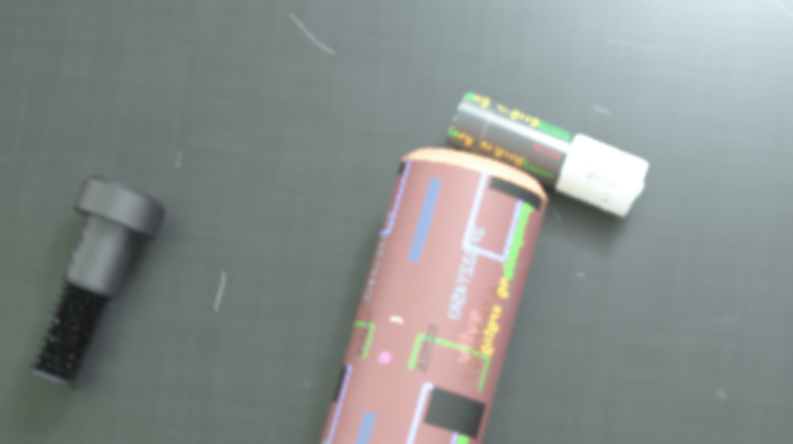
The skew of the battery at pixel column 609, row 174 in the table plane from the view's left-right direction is 23 deg.
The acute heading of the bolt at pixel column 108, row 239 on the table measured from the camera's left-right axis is 69 deg.
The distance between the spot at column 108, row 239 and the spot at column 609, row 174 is 18 cm.
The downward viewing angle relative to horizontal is 79 deg.
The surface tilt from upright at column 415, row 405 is 85 deg.
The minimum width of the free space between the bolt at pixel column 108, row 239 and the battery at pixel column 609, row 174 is 10 cm.
